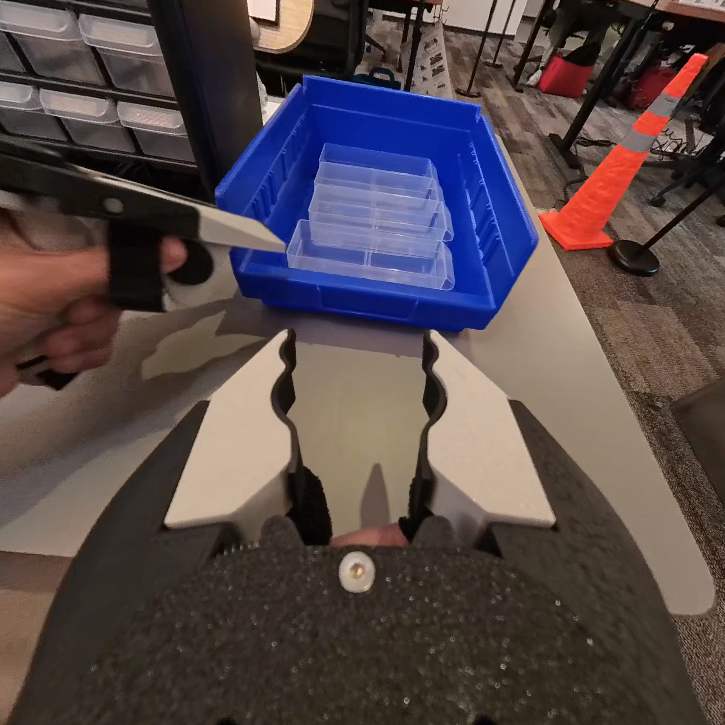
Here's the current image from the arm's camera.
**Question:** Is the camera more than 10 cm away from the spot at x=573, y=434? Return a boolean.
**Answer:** true

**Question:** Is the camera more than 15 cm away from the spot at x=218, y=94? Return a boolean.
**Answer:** true

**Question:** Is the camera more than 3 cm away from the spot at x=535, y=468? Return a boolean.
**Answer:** true

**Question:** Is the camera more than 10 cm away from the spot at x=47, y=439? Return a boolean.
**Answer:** true

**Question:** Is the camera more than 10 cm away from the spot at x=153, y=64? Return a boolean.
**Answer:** true

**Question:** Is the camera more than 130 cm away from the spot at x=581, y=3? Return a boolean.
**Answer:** true

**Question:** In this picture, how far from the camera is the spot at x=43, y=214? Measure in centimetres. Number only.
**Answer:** 13.6

